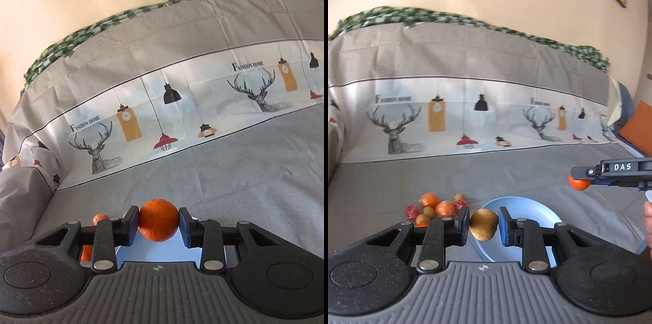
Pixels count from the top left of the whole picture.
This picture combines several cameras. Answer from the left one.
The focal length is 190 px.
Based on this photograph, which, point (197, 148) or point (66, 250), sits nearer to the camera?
point (66, 250)

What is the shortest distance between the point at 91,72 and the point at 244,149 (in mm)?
549

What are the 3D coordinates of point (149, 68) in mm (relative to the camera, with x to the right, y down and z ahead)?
(-40, -308, 558)

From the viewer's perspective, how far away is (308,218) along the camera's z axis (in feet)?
0.794

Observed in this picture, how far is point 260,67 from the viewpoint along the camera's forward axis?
0.525 m

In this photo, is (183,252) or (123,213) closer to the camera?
(183,252)

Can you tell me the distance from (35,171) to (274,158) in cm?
69.9

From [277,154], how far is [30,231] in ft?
2.359

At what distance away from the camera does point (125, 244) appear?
0.312 ft

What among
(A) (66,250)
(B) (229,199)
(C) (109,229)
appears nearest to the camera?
(A) (66,250)

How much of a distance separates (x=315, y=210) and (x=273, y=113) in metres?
0.364

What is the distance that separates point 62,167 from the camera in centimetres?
68.2

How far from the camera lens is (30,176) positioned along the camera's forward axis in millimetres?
496

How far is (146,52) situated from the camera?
53.7 centimetres

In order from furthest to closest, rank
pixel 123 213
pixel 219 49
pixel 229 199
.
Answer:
pixel 219 49 → pixel 123 213 → pixel 229 199

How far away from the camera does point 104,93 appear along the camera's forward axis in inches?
23.35

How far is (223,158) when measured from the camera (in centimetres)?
44.8

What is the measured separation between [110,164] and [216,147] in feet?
1.166

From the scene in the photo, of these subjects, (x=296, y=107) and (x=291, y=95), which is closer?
(x=296, y=107)

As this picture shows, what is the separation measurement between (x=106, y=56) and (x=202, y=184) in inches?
20.35

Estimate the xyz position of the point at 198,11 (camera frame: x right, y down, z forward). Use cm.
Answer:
(12.6, -51.4, 47.2)

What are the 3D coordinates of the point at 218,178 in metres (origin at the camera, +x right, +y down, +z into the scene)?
(0.128, 0.036, 0.407)

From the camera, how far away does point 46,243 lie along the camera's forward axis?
6.5cm
